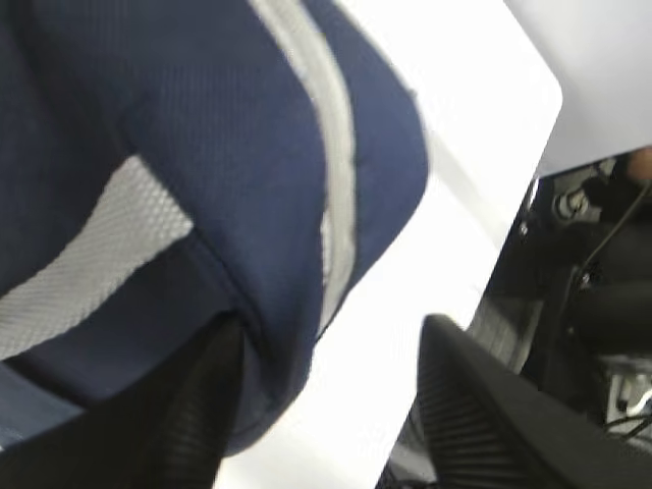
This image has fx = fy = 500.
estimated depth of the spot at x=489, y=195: 0.546 m.
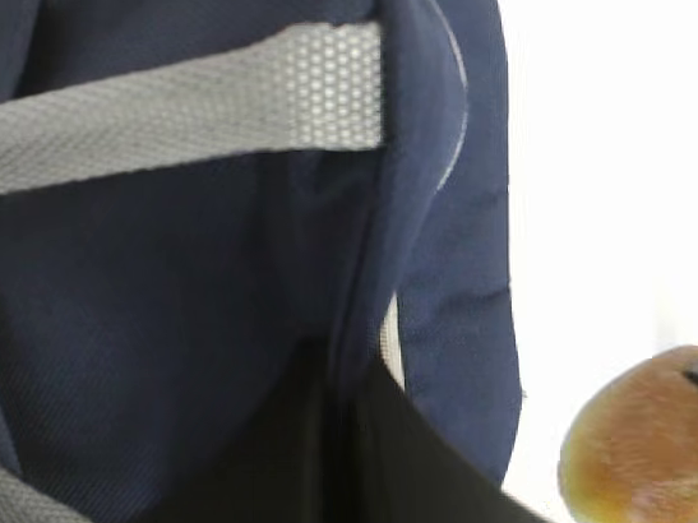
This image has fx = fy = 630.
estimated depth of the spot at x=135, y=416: 0.134 m.
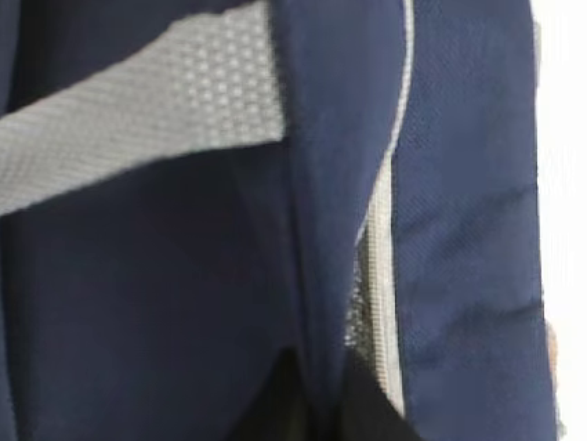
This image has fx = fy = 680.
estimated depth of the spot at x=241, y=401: 0.128 m.
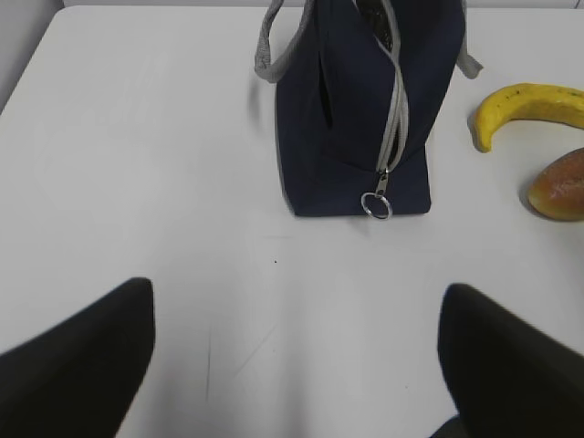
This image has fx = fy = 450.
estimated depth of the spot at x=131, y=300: 0.104 m.
